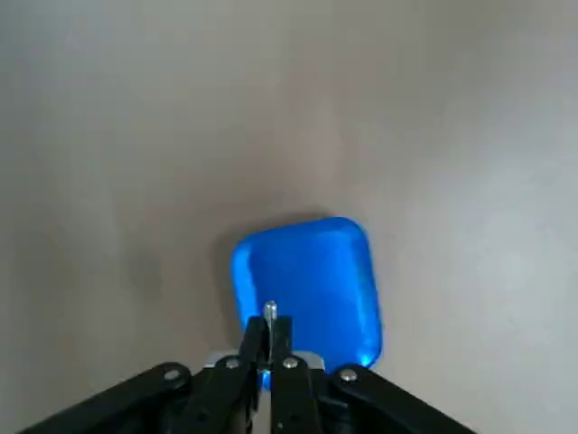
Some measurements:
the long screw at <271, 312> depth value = 15.4 cm
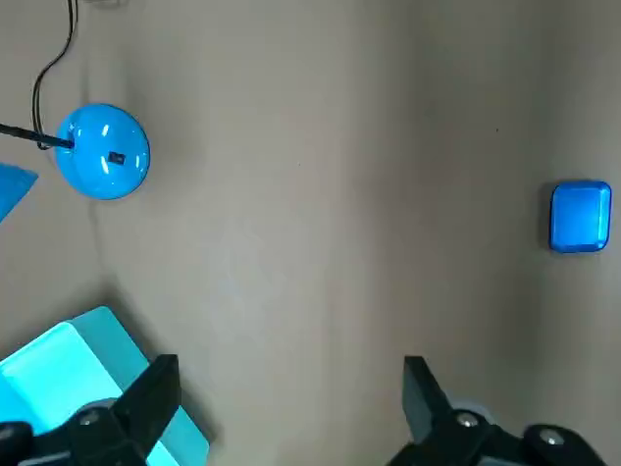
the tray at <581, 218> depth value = 55.6 cm
